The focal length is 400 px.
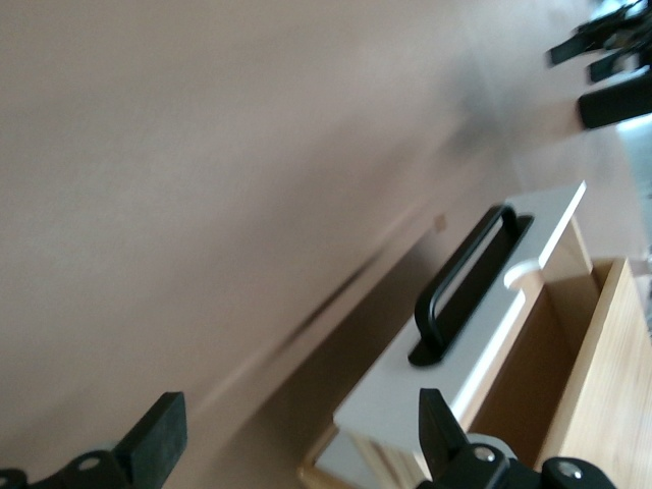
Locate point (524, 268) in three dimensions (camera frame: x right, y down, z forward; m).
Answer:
(0.158, 0.016, 0.318)

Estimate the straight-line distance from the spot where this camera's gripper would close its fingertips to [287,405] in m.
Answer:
0.224

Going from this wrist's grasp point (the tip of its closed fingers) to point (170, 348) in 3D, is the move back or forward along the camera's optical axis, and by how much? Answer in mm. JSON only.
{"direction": "forward", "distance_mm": 142}

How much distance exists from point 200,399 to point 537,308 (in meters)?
0.358

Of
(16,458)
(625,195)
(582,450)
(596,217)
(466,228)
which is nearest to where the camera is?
(16,458)

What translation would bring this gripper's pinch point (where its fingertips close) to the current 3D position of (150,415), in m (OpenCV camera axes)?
(-0.049, -0.007, -0.035)

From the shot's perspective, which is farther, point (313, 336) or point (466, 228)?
point (466, 228)

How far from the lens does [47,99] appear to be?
26.7 centimetres

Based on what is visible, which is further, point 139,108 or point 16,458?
point 139,108

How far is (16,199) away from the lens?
0.252 metres

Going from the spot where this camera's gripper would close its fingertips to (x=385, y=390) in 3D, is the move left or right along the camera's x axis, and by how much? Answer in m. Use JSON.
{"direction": "right", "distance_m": 0.048}

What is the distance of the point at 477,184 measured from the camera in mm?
629

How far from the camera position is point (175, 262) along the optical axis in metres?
0.315

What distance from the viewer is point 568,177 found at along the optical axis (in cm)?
90.1

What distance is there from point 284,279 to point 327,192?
0.109 m

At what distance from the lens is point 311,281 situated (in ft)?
1.311

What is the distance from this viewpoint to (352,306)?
43.3 centimetres

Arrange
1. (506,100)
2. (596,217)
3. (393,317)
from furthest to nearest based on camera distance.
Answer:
(596,217)
(506,100)
(393,317)

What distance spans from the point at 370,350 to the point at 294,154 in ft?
0.755

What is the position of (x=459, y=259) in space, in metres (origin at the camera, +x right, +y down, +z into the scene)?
(0.103, 0.008, 0.311)

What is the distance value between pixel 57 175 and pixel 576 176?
3.370 ft

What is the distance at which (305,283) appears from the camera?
1.295ft

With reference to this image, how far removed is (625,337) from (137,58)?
1.673 feet

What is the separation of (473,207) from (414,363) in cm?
40.5

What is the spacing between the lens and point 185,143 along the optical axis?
1.075 feet

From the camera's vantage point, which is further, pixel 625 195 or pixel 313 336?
pixel 625 195

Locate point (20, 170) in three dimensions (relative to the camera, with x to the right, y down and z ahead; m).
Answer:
(-0.201, -0.051, 0.255)
